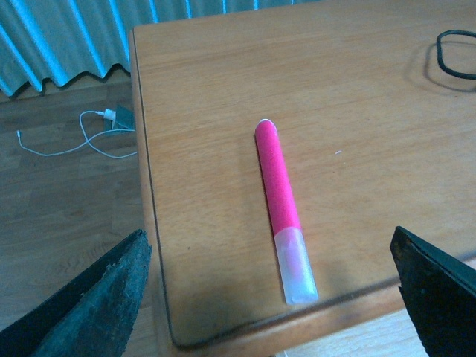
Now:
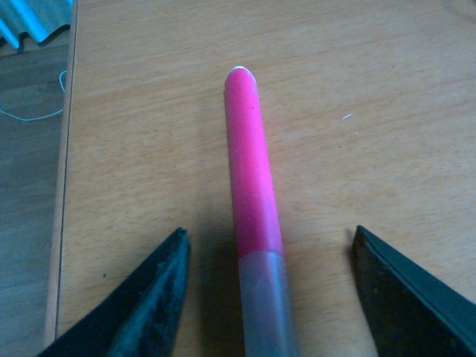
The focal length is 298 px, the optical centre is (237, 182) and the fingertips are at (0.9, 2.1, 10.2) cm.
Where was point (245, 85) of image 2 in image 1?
[270, 131]
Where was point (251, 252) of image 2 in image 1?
[283, 229]
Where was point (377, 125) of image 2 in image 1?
[358, 158]
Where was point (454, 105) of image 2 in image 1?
[408, 146]
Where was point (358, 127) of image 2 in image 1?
[345, 159]
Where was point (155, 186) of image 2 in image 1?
[214, 195]
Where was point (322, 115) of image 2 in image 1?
[321, 151]
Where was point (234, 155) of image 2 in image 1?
[267, 176]
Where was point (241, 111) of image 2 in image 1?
[269, 148]
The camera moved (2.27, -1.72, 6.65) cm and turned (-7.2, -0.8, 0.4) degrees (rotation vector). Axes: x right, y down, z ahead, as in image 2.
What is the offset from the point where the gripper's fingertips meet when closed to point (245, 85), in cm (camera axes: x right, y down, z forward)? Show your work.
Match in image 1: (270, 131)
Lens distortion: small
With the camera's turn undone = (270, 131) rotated by (7.2, 0.8, -0.4) degrees = (275, 91)
Shift in x = 275 - 245 = 30 px
Pixels from centre = 275 - 237 = 38 px
Depth = (focal length × move right - pixels from centre × move ahead) / shift = (298 × 2.27 - 38 × 6.65) / 30 = (676.46 - 252.7) / 30 = 423.76 / 30 = 14.1 cm
Right of the camera = (x - centre x) × depth / focal length = (245 - 237) × 14.1 / 298 = 0.4 cm
Down from the camera = (y - centre y) × depth / focal length = (85 - 182) × 14.1 / 298 = -4.6 cm
Offset = (right, down, depth) - fingertips = (0.4, -4.6, 14.1) - (0.9, 2.1, 10.2) = (-0.5, -6.7, 3.9) cm
Between the fingers? no
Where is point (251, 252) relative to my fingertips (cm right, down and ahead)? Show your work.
Match in image 1: (283, 229)
Lens distortion: small
With the camera's turn undone = (283, 229) rotated by (7.2, 0.8, -0.4) degrees = (287, 191)
Shift in y = 191 - 252 = -61 px
Pixels from centre = 191 - 182 = 9 px
Depth = (focal length × move down - pixels from centre × move ahead) / shift = (298 × (-1.72) - 9 × 6.65) / (-61) = (-512.56 - 59.85) / (-61) = -572.41 / (-61) = 9.4 cm
Right of the camera = (x - centre x) × depth / focal length = (251 - 237) × 9.4 / 298 = 0.4 cm
Down from the camera = (y - centre y) × depth / focal length = (252 - 182) × 9.4 / 298 = 2.2 cm
Offset = (right, down, depth) - fingertips = (0.4, 2.2, 9.4) - (0.9, 2.1, 10.2) = (-0.5, 0.1, -0.8) cm
Between the fingers? yes
